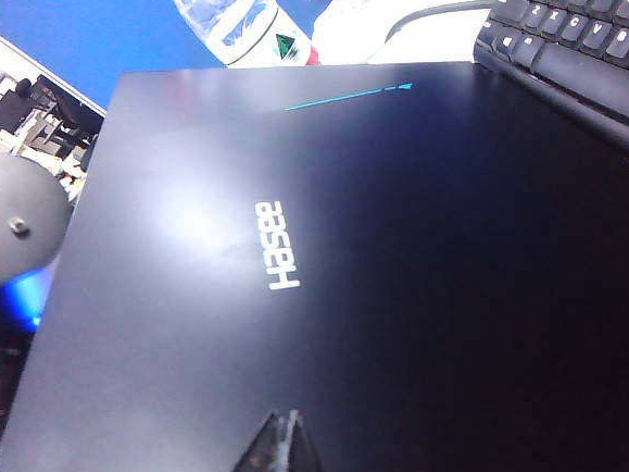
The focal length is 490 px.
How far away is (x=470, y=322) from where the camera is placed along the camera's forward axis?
152 mm

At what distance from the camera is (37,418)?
0.398 ft

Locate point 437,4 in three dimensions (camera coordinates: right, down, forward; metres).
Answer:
(0.118, -0.222, 0.468)

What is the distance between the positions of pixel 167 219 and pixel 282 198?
4.4cm

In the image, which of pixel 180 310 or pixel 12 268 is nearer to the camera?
pixel 180 310

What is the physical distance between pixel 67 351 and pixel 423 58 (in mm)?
393

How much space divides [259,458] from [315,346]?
0.201ft

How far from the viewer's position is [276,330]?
5.75 inches

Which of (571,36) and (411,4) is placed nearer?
(571,36)

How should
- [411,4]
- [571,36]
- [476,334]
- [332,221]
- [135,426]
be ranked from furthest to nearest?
[411,4]
[571,36]
[332,221]
[476,334]
[135,426]

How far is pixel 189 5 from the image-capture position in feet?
1.295

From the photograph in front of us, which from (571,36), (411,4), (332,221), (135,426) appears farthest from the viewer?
(411,4)

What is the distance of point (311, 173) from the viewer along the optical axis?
0.699 feet

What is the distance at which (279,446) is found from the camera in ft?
0.276

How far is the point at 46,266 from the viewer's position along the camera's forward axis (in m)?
0.201

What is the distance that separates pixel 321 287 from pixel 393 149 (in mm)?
100

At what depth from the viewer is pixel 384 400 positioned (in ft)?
0.425

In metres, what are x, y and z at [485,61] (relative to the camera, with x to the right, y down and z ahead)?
(0.123, -0.125, 0.350)

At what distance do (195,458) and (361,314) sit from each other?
2.42 inches

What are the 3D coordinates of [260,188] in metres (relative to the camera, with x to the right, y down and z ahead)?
(-0.022, -0.019, 0.202)

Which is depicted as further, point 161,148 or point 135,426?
point 161,148

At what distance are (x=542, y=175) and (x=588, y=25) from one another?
0.120 metres

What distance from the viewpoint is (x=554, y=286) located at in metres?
0.165
